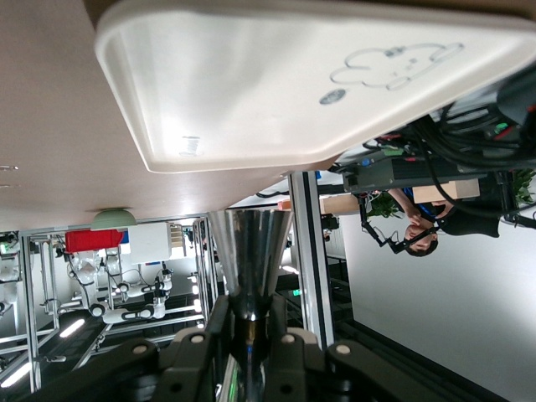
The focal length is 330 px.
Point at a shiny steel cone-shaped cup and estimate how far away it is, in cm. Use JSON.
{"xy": [249, 238], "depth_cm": 13.7}
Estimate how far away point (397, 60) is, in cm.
18.7
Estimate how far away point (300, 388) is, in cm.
8.6
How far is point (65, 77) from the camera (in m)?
0.166
